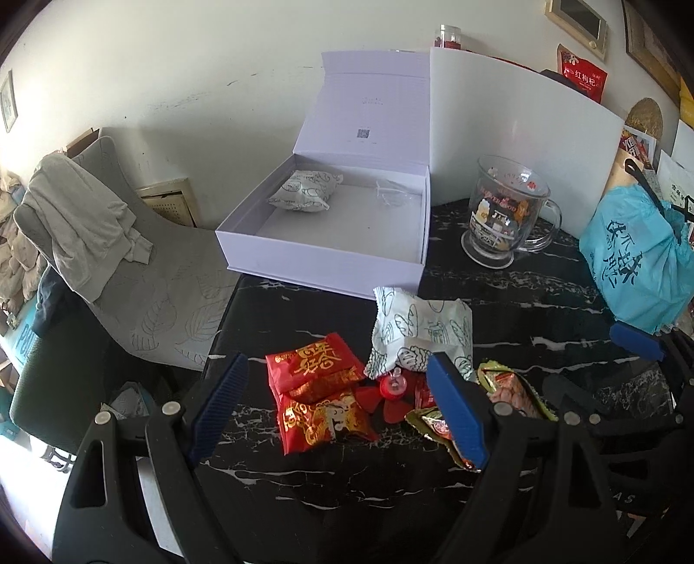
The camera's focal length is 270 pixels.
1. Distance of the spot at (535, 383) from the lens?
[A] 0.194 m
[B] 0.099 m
A
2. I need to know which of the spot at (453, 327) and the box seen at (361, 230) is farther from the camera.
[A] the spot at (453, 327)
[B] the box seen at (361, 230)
B
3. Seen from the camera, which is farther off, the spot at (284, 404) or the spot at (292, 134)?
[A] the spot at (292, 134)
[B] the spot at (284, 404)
A
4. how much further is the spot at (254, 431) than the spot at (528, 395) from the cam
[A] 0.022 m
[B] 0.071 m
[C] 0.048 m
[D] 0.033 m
C
